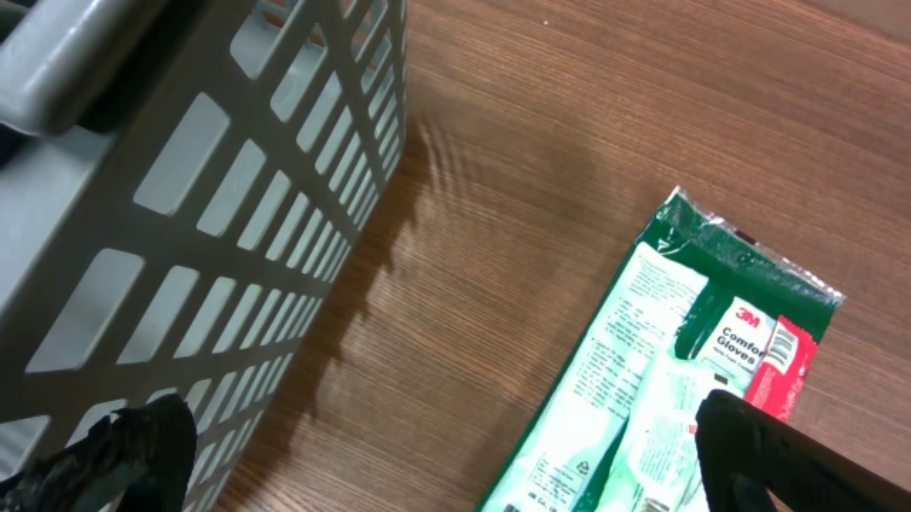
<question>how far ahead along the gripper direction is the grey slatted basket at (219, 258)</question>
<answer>0.067 meters</answer>
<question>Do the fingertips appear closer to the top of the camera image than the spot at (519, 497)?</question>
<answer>yes</answer>
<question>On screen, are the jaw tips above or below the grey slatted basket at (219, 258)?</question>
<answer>below</answer>
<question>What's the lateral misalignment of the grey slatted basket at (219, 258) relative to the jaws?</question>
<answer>0.079 meters left</answer>
